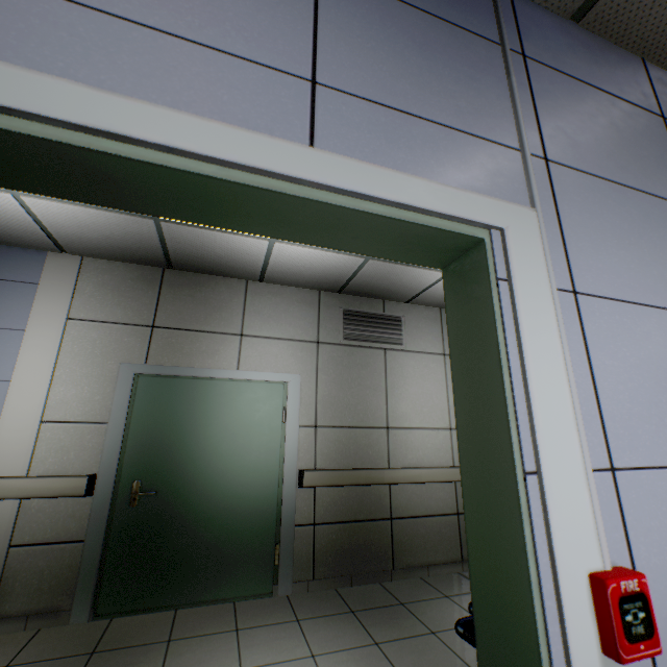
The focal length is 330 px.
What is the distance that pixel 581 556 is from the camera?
2.42 feet

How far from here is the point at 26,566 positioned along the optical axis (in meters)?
2.77

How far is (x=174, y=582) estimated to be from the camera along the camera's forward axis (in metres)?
3.04

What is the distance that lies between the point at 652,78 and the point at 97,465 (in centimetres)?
471

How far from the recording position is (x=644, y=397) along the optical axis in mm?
964

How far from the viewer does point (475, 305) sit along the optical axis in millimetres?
951

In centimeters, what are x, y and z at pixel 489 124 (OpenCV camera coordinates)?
(51, -68, 108)

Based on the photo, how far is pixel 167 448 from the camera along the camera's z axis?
3307mm

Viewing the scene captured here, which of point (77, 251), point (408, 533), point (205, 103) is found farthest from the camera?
point (408, 533)

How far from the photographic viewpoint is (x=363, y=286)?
415 centimetres

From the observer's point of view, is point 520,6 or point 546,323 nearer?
point 546,323

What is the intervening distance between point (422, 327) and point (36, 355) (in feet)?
14.3

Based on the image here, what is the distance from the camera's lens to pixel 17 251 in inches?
132

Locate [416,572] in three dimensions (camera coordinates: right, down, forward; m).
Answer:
(0.93, 2.68, 3.74)

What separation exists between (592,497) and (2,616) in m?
4.18

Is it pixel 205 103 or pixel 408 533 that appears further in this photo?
pixel 408 533

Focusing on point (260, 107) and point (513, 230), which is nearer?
point (260, 107)

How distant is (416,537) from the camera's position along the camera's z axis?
386 centimetres

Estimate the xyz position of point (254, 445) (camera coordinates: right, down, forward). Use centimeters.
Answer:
(-84, 120, 357)

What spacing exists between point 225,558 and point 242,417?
132cm

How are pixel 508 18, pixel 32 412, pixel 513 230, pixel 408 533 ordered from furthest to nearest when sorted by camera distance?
pixel 408 533, pixel 32 412, pixel 508 18, pixel 513 230

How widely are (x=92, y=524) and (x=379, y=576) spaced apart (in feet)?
9.43

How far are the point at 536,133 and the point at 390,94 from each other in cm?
57
